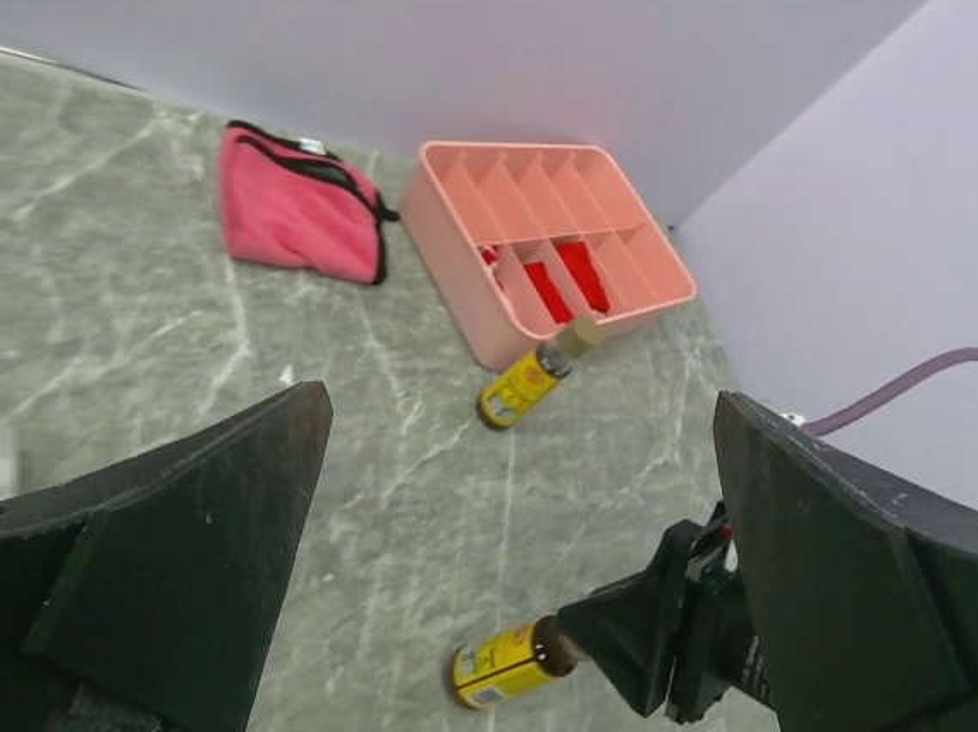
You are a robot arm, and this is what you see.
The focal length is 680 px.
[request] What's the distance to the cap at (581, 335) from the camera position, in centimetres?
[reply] It's 54.0 cm away.
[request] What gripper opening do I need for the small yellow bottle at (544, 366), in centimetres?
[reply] My estimate is 3.7 cm.
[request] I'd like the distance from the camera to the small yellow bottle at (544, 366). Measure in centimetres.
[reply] Estimated at 56.4 cm.
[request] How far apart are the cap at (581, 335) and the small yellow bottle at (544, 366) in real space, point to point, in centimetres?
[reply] The distance is about 4.7 cm.
